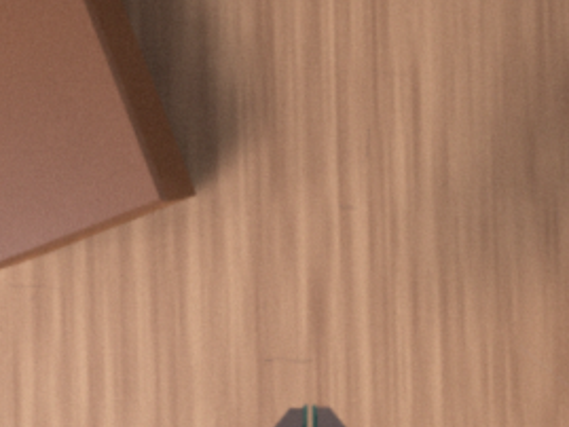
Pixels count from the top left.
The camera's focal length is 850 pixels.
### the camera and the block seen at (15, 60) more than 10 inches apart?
No.

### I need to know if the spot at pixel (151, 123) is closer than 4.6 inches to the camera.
No.

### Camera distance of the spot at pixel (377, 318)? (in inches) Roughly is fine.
9 inches.

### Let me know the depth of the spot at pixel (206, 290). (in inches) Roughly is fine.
9 inches.

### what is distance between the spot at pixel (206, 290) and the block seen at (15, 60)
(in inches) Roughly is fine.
3 inches.

